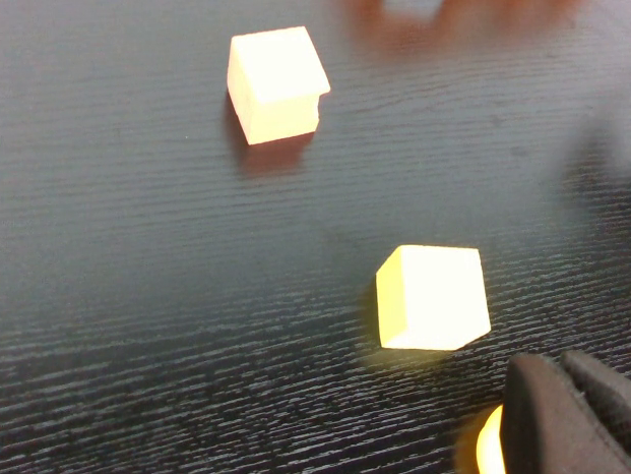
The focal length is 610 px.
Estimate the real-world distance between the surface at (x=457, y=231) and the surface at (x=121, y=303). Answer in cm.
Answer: About 16.8 centimetres apart.
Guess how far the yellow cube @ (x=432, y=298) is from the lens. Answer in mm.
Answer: Around 256 millimetres.
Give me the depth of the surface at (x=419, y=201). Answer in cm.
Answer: The depth is 32.0 centimetres.
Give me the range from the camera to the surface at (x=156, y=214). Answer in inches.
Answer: The depth is 11.3 inches.
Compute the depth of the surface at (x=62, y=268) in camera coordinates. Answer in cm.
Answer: Depth: 26.8 centimetres.
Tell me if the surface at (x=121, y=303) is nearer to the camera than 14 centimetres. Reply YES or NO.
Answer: NO.
